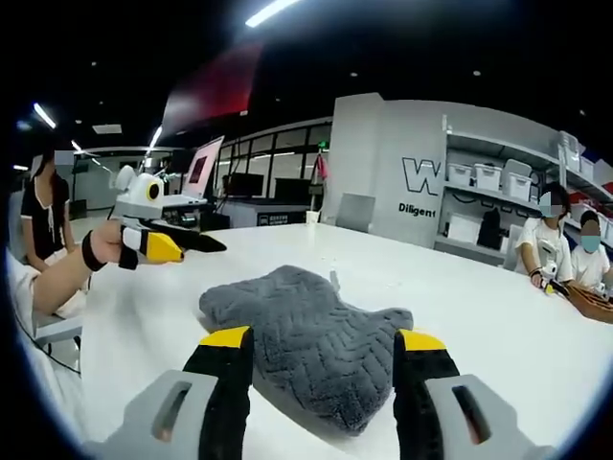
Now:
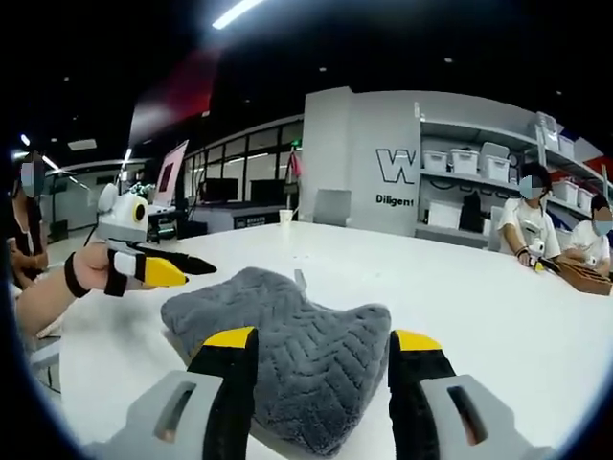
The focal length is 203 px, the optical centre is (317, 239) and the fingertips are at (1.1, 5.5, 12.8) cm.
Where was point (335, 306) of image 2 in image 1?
[365, 307]
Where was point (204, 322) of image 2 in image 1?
[247, 313]
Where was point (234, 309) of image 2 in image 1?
[275, 302]
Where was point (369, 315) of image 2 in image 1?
[395, 317]
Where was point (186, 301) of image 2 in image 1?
[227, 292]
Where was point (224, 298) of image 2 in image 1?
[264, 292]
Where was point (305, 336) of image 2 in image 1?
[340, 330]
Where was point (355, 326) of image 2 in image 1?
[385, 324]
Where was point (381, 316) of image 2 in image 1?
[406, 318]
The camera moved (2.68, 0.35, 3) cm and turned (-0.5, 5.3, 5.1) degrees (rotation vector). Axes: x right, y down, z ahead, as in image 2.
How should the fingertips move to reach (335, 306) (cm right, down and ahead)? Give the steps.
Same point in image 1: (365, 307)
Lens distortion: too large to triangulate
Depth by eye: about 31.8 cm
Right of the camera: about 3.0 cm
Down from the camera: about 10.9 cm
Offset = (right, down, depth) - fingertips = (3.0, 10.9, 31.8) - (1.1, 5.5, 12.8) = (1.9, 5.4, 19.0) cm
If I closed now, would that point be between the fingertips? no
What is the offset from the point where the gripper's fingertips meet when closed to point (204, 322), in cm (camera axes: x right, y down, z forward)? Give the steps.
Same point in image 1: (247, 313)
Lens distortion: too large to triangulate
Depth by eye: about 16.6 cm
Right of the camera: about -11.1 cm
Down from the camera: about 8.2 cm
Offset = (right, down, depth) - fingertips = (-11.1, 8.2, 16.6) - (1.1, 5.5, 12.8) = (-12.2, 2.7, 3.8) cm
If I closed now, would that point be between the fingertips? no
